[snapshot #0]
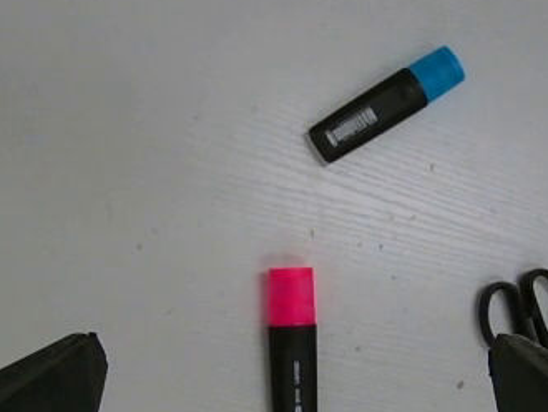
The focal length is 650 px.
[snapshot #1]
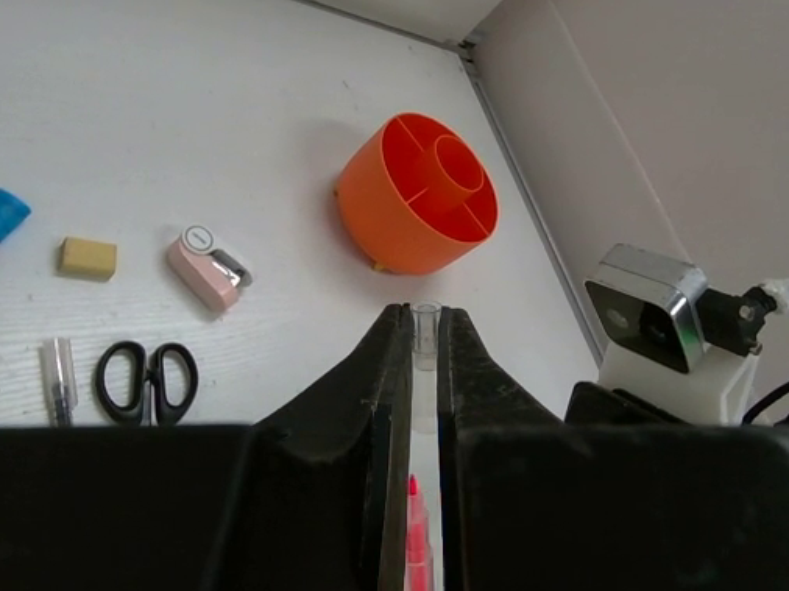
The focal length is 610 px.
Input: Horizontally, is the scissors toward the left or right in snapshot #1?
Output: left
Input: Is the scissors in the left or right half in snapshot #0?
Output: right
